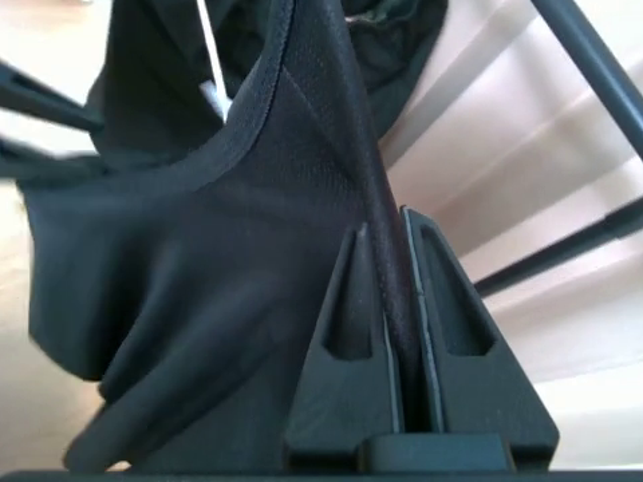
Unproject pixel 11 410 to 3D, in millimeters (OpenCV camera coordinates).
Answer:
(-637, 350, 936)

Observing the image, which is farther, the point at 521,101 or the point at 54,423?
the point at 54,423

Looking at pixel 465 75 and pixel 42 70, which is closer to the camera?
pixel 465 75

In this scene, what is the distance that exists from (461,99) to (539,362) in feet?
1.547

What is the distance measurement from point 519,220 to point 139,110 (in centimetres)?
56.8

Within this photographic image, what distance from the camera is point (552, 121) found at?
0.540 m

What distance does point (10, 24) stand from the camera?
1361 mm

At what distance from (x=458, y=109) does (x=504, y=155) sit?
4.02 inches

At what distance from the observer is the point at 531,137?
0.571 meters

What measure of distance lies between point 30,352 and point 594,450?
1.159 meters

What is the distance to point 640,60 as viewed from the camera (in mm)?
442

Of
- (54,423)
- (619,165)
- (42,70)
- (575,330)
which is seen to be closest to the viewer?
(619,165)

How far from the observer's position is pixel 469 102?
626 mm

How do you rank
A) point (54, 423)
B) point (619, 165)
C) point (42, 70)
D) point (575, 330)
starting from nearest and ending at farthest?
point (619, 165)
point (575, 330)
point (54, 423)
point (42, 70)

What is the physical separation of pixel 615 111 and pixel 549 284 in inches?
16.89

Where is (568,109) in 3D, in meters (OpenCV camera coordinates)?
(0.311, -0.167, 0.518)

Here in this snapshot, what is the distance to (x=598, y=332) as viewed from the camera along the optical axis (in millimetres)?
625

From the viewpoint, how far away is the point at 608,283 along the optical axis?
579 mm

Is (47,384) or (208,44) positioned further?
(47,384)

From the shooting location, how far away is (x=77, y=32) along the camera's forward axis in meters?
1.447

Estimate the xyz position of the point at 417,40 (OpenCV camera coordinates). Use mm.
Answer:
(132, -278, 589)

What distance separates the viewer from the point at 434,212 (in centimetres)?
76.7

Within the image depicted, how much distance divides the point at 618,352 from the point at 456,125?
42.8 centimetres
